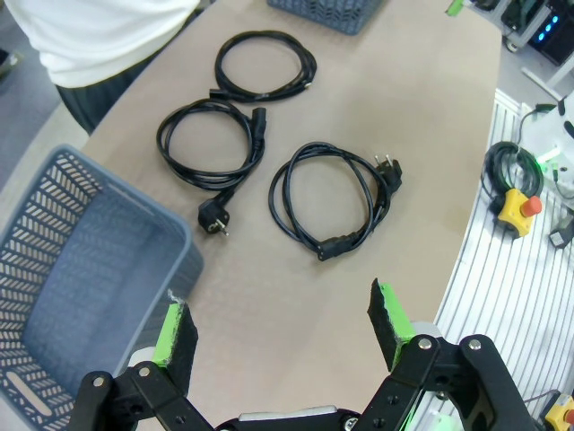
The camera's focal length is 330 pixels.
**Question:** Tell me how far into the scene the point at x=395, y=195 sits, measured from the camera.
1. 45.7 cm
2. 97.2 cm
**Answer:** 1. 45.7 cm

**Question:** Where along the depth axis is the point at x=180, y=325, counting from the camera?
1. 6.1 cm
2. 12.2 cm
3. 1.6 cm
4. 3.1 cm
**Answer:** 2. 12.2 cm

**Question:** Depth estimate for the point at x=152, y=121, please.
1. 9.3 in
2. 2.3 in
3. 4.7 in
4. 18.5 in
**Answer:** 4. 18.5 in

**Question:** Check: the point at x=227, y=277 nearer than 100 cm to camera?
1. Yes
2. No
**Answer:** 1. Yes

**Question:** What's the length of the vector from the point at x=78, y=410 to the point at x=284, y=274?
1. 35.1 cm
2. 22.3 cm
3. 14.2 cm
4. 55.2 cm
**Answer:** 1. 35.1 cm

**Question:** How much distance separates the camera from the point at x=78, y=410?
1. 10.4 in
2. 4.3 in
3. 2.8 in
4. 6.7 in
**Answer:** 3. 2.8 in

